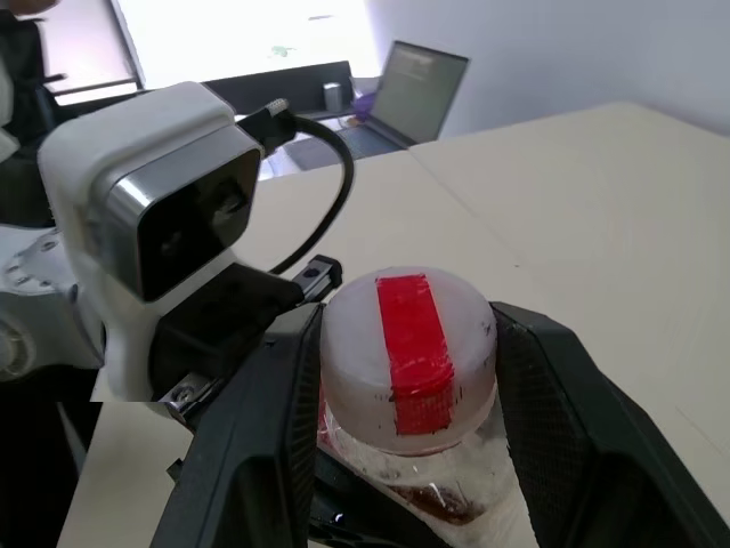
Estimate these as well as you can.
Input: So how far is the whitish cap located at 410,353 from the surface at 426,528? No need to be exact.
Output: Just about 6 centimeters.
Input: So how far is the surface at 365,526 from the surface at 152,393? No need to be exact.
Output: Just about 9 centimeters.
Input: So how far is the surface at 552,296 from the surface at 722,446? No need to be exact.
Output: Just about 15 centimeters.
